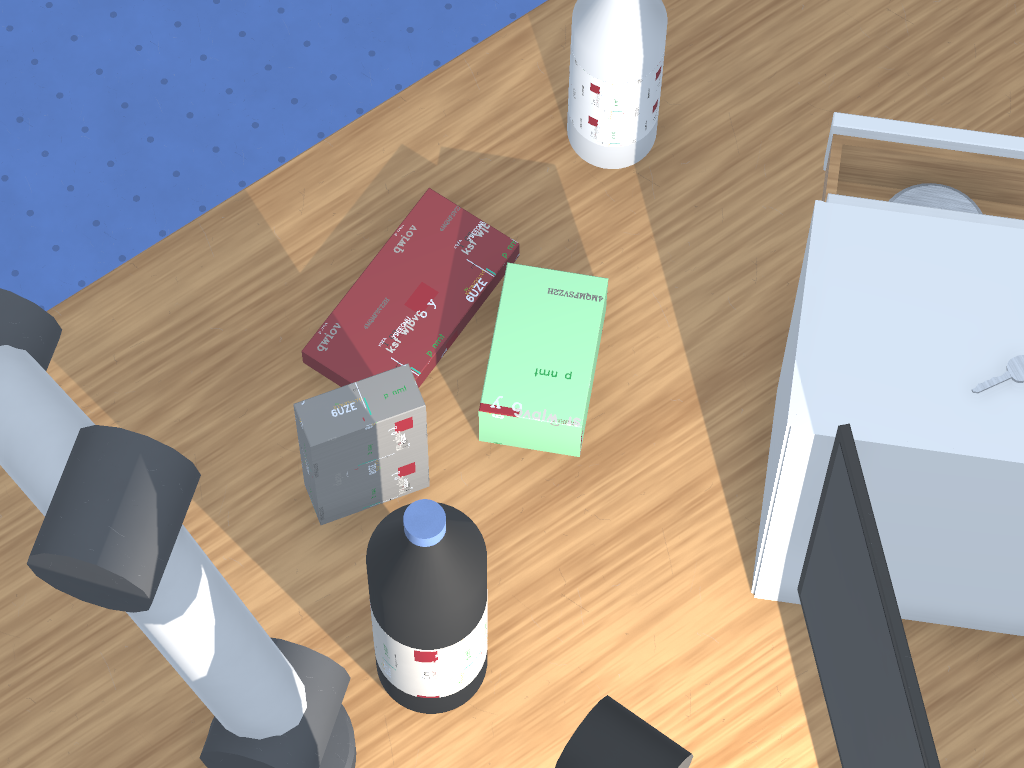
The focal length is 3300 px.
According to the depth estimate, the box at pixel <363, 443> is two hundred fifty-three centimetres from the camera.
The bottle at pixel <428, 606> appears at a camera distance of two hundred thirty-seven centimetres.
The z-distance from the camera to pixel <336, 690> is two hundred forty-seven centimetres.
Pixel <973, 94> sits two hundred eighty-one centimetres from the camera.
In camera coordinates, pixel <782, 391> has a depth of two hundred fifty-four centimetres.
